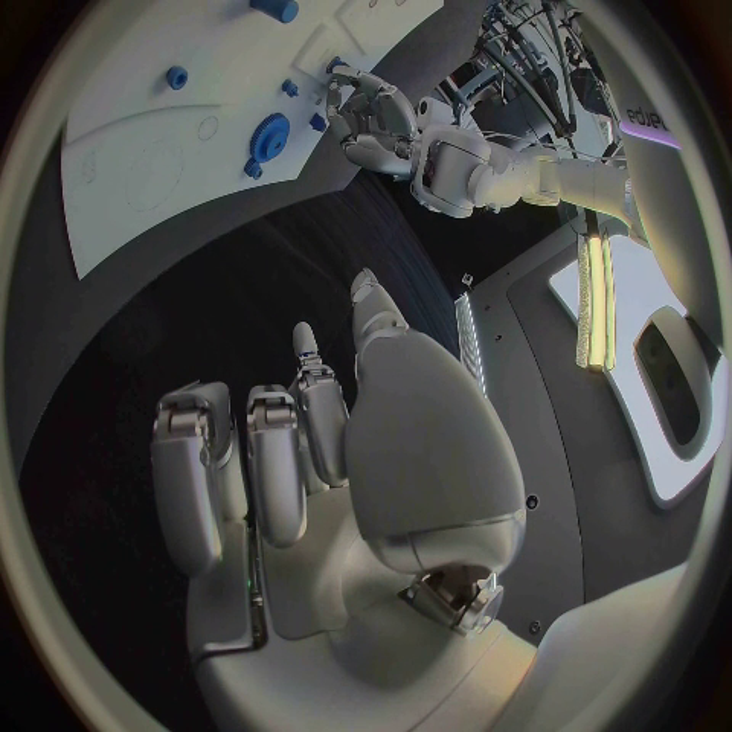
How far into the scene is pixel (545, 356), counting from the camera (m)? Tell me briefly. Roughly 1.38 m from the viewpoint.
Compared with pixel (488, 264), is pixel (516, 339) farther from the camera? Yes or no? No
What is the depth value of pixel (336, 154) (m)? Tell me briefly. It's roughly 0.42 m from the lens.
